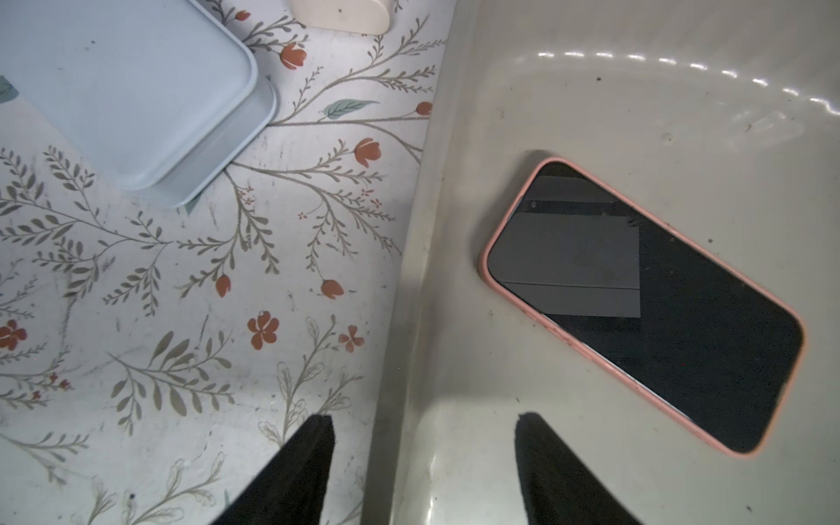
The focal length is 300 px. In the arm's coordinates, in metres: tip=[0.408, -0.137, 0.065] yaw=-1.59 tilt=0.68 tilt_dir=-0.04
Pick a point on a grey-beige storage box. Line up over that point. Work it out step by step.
Grey-beige storage box: pixel (591, 90)
Spot straight below the gripper: (418, 397)
Offset right in the picture ≈ 0.096 m
Offset up in the picture ≈ 0.148 m
Picture right, in the arm's axes = (cos(yaw), sin(yaw)) = (cos(-1.59), sin(-1.59)) = (-0.019, -1.000)
Picture up, in the arm's axes = (-sin(yaw), cos(yaw)) = (1.000, -0.019)
Move = offset right × picture right + offset up × picture up = 0.096 × (-0.019, -1.000) + 0.148 × (1.000, -0.019) = (0.146, -0.099) m
Target = tip + move = (0.408, -0.137) + (0.146, -0.099) = (0.554, -0.236) m
Distance to move = √(0.146² + (-0.099)²) = 0.176 m
Lined up before moving (within 0.02 m)? 0.176 ≥ 0.02, so no
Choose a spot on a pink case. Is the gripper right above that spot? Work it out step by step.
Pink case: pixel (646, 309)
Spot straight below the gripper: (418, 397)
Offset right in the picture ≈ 0.105 m
Offset up in the picture ≈ 0.037 m
Picture right, in the arm's axes = (cos(yaw), sin(yaw)) = (cos(-1.59), sin(-1.59)) = (-0.019, -1.000)
Picture up, in the arm's axes = (-sin(yaw), cos(yaw)) = (1.000, -0.019)
Move = offset right × picture right + offset up × picture up = 0.105 × (-0.019, -1.000) + 0.037 × (1.000, -0.019) = (0.035, -0.106) m
Target = tip + move = (0.408, -0.137) + (0.035, -0.106) = (0.443, -0.243) m
Distance to move = √(0.035² + (-0.106)²) = 0.112 m
Lined up (within 0.02 m)? 0.112 ≥ 0.02, so no
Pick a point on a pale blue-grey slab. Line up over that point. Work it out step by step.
Pale blue-grey slab: pixel (127, 90)
Spot straight below the gripper: (418, 397)
Offset right in the picture ≈ -0.137 m
Offset up in the picture ≈ 0.133 m
Picture right, in the arm's axes = (cos(yaw), sin(yaw)) = (cos(-1.59), sin(-1.59)) = (-0.019, -1.000)
Picture up, in the arm's axes = (-sin(yaw), cos(yaw)) = (1.000, -0.019)
Move = offset right × picture right + offset up × picture up = -0.137 × (-0.019, -1.000) + 0.133 × (1.000, -0.019) = (0.136, 0.134) m
Target = tip + move = (0.408, -0.137) + (0.136, 0.134) = (0.544, -0.003) m
Distance to move = √(0.136² + 0.134²) = 0.191 m
Lined up before moving (within 0.02 m)? 0.191 ≥ 0.02, so no
